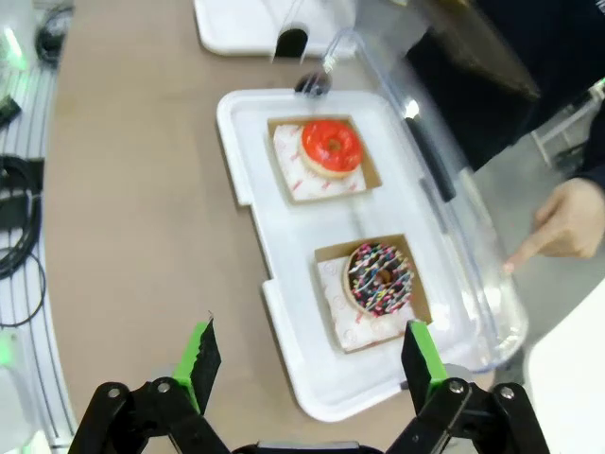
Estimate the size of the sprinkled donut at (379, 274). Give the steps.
Actual span: about 9.3 cm
Edges: (374, 316), (381, 243)
Span in pixels = sqrt((381 - 374)^2 + (316 - 243)^2) = 73 px
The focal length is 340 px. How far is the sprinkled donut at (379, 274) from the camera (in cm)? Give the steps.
Depth = focal length * actual span / span in pixels = 340 * 9.3 / 73 = 43.3 cm
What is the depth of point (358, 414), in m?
0.388
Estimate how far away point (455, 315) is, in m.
0.479
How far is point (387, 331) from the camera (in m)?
0.416
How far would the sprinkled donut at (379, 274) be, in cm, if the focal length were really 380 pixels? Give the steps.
Depth = focal length * actual span / span in pixels = 380 * 9.3 / 73 = 48.4 cm
